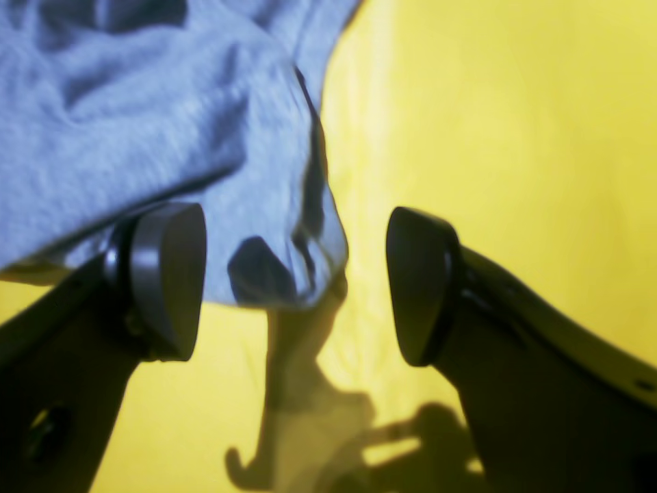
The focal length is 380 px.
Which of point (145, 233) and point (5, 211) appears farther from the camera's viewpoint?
point (5, 211)

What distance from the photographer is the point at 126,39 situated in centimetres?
19.7

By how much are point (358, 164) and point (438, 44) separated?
70 millimetres

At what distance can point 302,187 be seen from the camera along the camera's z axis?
0.164m

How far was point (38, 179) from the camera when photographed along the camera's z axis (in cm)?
18.8

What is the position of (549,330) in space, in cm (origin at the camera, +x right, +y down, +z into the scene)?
(3.5, 1.4, 6.5)

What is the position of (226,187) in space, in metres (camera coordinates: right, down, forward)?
(-0.049, -0.028, 0.175)

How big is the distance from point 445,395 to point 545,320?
3.90 inches

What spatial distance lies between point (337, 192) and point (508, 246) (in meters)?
0.075

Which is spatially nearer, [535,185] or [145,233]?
[145,233]

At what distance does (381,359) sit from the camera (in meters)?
0.160

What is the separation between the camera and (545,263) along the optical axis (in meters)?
0.160

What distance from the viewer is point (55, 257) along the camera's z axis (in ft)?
0.576

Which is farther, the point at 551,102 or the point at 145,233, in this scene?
the point at 551,102

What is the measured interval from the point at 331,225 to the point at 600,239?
10.7 centimetres

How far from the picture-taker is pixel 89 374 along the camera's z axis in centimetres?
6.6

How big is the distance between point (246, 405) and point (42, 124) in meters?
0.190

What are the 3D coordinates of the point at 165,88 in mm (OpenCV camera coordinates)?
(-85, -82, 187)

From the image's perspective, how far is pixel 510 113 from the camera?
17.4cm

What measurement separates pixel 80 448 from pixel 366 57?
0.188m

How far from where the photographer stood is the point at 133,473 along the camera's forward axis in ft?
0.530
